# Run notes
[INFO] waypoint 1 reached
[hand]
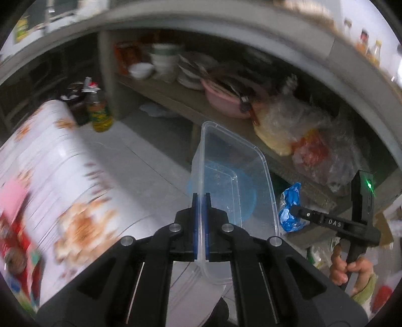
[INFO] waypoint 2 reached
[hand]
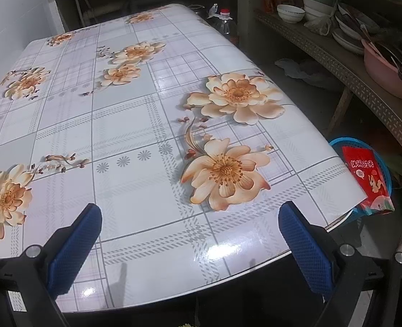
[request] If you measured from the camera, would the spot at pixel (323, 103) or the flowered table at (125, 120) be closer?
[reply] flowered table at (125, 120)
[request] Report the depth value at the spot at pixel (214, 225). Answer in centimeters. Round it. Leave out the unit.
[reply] 19
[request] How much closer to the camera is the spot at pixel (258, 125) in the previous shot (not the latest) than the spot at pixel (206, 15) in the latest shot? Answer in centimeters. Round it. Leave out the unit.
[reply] 66
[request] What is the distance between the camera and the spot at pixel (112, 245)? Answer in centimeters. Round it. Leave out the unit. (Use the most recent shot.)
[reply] 18
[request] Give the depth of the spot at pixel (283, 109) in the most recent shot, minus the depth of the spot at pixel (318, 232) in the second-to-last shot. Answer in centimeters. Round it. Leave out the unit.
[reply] -21
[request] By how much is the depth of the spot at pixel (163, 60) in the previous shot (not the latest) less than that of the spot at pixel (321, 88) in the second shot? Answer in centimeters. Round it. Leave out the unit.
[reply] 40
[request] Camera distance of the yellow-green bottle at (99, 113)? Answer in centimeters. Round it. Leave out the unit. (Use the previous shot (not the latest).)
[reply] 80
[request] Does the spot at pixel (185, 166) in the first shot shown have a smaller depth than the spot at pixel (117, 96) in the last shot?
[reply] no
